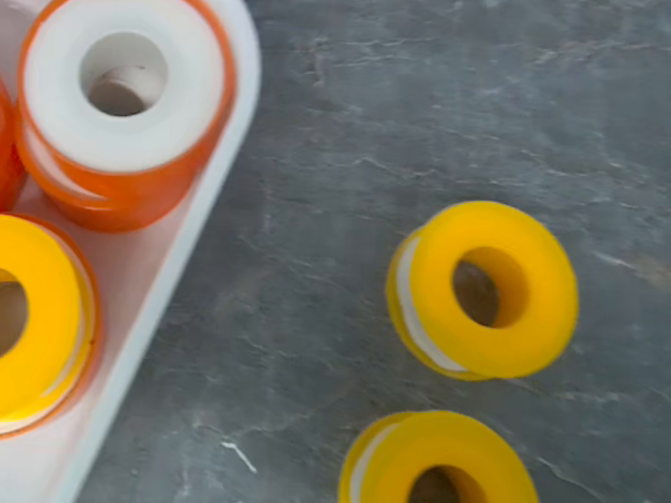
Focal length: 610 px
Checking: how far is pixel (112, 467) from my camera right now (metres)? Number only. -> 0.214
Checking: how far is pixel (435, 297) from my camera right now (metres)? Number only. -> 0.230
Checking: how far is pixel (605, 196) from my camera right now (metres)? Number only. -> 0.283
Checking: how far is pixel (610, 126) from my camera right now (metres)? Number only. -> 0.292
